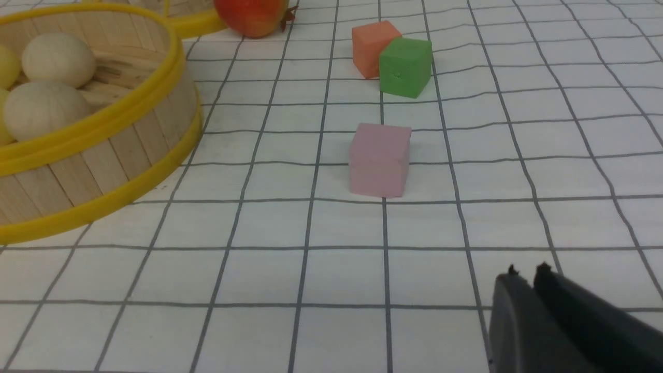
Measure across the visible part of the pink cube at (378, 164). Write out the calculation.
Actual size ≈ 5.0 cm
Edge pixels: (375, 196), (382, 125)
Apparent size = √((382 - 375)² + (196 - 125)²) = 71 px
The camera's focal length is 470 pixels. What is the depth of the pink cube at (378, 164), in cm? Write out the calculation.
Distance from the camera = focal length × actual size / apparent size = 470 × 5.0 / 71 = 33.1 cm
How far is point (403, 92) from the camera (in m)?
0.420
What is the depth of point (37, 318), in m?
0.279
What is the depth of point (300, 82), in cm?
44.9
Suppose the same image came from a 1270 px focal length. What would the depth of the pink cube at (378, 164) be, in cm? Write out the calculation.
Distance from the camera = focal length × actual size / apparent size = 1270 × 5.0 / 71 = 89.4 cm
